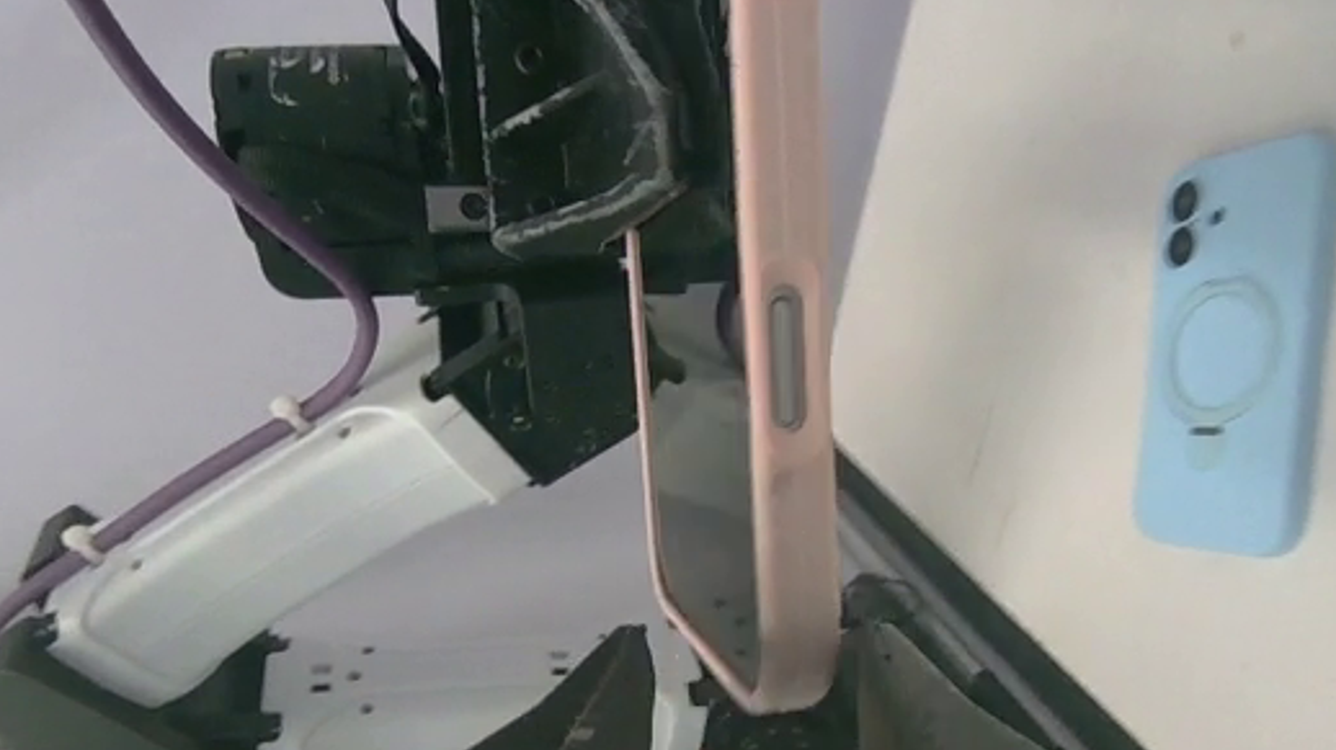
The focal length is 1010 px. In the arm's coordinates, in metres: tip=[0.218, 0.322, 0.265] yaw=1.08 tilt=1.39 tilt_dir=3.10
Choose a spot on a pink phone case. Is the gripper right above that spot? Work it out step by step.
Pink phone case: at (780, 168)
Spot straight below the gripper: (754, 642)
Offset right in the picture ≈ 0.032 m
Offset up in the picture ≈ 0.058 m
Picture right, in the arm's axes = (cos(yaw), sin(yaw)) = (cos(1.08), sin(1.08)) = (0.471, 0.882)
Picture up, in the arm's axes = (-sin(yaw), cos(yaw)) = (-0.882, 0.471)
Move = offset right · picture right + offset up · picture up = 0.032 · (0.471, 0.882) + 0.058 · (-0.882, 0.471) = (-0.036, 0.056) m
New position = tip + move = (0.218, 0.322) + (-0.036, 0.056) = (0.182, 0.378) m
Distance to move = √((-0.036)² + 0.056²) = 0.067 m
Lined up (within 0.02 m)? 0.067 ≥ 0.02, so no
